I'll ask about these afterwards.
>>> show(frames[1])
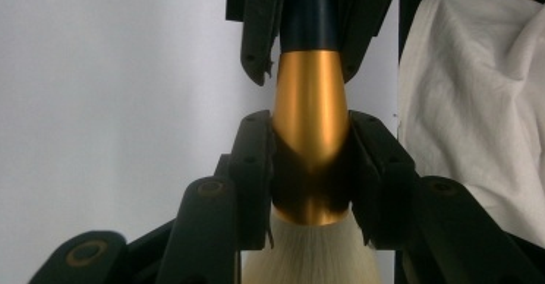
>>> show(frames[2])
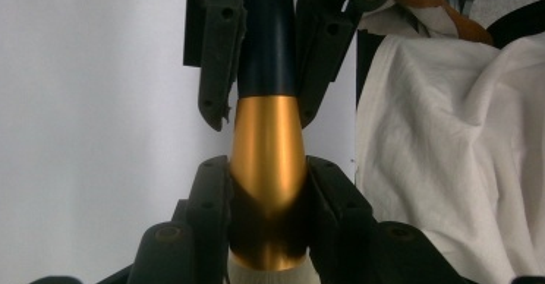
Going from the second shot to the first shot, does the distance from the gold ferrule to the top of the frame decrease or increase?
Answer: decrease
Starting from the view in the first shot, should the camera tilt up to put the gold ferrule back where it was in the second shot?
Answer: yes
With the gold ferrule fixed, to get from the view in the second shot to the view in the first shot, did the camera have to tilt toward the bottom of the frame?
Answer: yes
